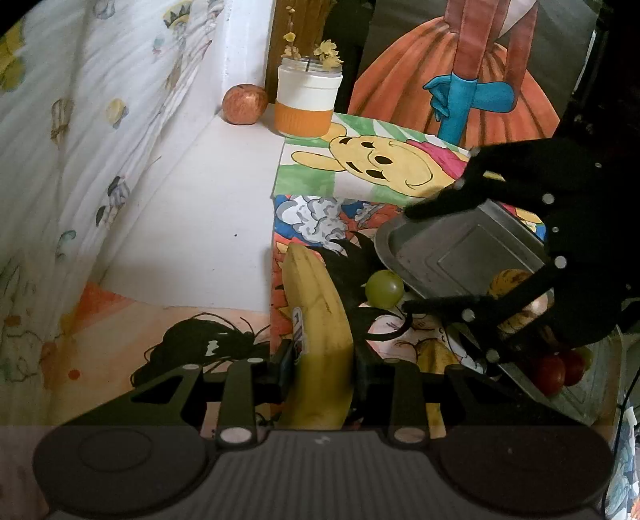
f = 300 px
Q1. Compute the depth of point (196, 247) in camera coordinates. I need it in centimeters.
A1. 20.3 cm

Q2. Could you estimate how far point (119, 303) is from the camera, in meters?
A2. 0.153 m

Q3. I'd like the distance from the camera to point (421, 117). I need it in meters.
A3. 0.604 m

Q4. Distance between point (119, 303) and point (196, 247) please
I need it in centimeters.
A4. 7.2 cm

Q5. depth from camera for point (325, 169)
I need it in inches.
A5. 12.2 in

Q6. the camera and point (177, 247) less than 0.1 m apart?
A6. nope

